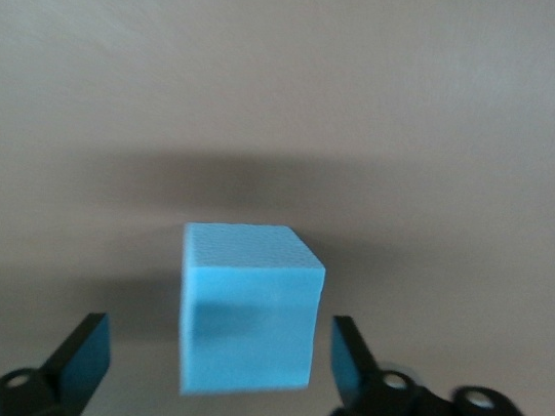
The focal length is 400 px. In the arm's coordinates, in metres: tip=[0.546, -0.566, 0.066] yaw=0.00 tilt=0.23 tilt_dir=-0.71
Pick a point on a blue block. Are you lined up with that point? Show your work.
Blue block: at (249, 305)
Where the gripper would land: (221, 324)
Error right in the picture: about 0.011 m
Error up in the picture: about 0.012 m
Picture right, in the arm's axes = (cos(yaw), sin(yaw)) = (cos(0.00), sin(0.00)) = (1.000, 0.000)
Picture up, in the arm's axes = (-sin(yaw), cos(yaw)) = (0.000, 1.000)
Move = error right * picture right + error up * picture up = 0.011 * (1.000, 0.000) + 0.012 * (0.000, 1.000) = (0.011, 0.012) m
New position = tip + move = (0.546, -0.566) + (0.011, 0.012) = (0.557, -0.554) m
Distance to move = sqrt(0.011^2 + 0.012^2) = 0.016 m
Lined up (within 0.02 m)? 0.016 < 0.02, so yes
